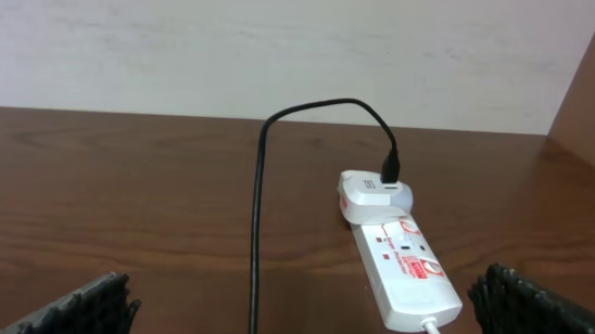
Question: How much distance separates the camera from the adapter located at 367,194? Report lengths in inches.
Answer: ~13.3 in

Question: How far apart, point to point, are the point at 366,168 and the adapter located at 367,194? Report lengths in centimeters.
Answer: ~16.5 cm

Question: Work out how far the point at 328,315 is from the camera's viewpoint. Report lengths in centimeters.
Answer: ~28.3 cm

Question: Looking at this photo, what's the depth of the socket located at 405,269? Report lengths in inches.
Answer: ~11.8 in

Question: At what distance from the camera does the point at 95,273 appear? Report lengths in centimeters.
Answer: ~29.6 cm

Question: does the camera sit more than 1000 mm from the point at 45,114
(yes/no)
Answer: no

